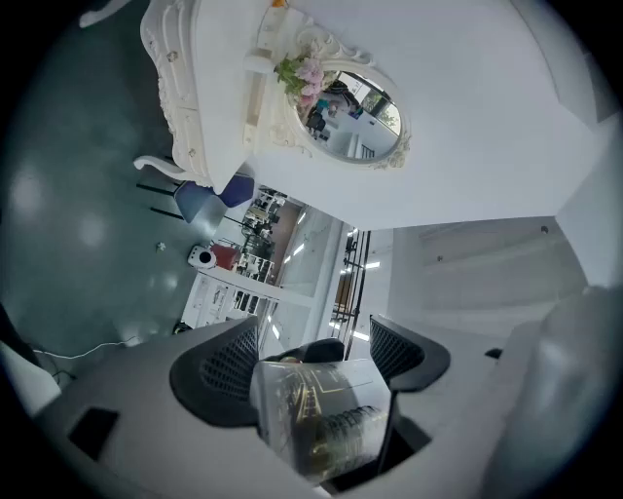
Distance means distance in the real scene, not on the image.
The spot at x=416, y=186 and the spot at x=440, y=330 sit about 13.8 ft from each other.
The 3D distance between the spot at x=406, y=233 and the spot at x=356, y=223 comes to 12.5 ft.
From the viewpoint of this photo, the spot at x=440, y=330 is 9.3 ft away.
In this image, the depth of the spot at x=288, y=144 is roughly 2.5 ft.
The direct distance between the spot at x=380, y=206 and the spot at x=288, y=144 works out to 2.6 ft.
The range from the camera to the spot at x=356, y=223 is 4.9 ft.
